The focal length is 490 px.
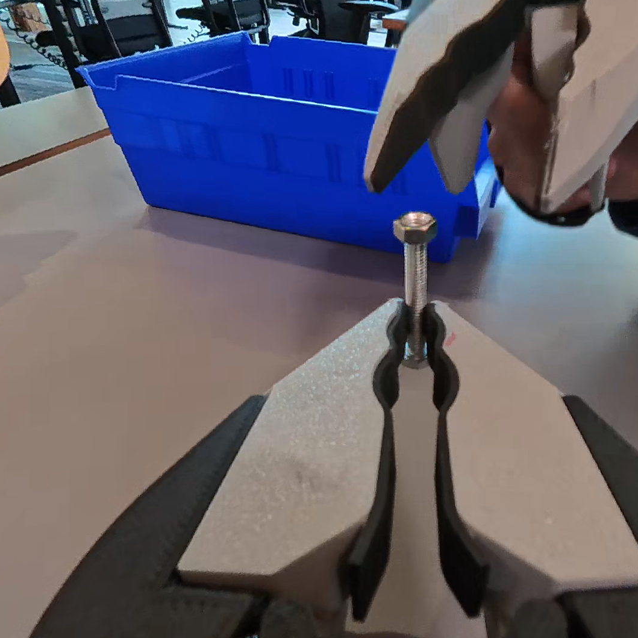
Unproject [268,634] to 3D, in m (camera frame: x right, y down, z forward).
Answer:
(-0.005, 0.037, 0.057)

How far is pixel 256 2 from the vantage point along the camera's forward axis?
3.95 meters

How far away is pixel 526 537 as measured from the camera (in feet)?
0.20

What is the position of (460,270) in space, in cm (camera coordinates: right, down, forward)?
(10.6, -3.5, 34.7)

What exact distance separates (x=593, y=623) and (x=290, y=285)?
30.2 cm

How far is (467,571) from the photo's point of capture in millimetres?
67

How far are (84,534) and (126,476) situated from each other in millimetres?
27

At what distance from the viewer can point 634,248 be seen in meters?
0.36

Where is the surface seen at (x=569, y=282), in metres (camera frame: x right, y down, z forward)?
(0.182, -0.026, 0.325)

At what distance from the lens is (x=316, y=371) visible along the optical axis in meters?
0.10

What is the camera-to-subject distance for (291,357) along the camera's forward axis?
0.28 meters

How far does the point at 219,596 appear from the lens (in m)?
0.06

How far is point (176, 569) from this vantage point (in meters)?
0.07

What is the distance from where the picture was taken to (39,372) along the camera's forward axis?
290 mm
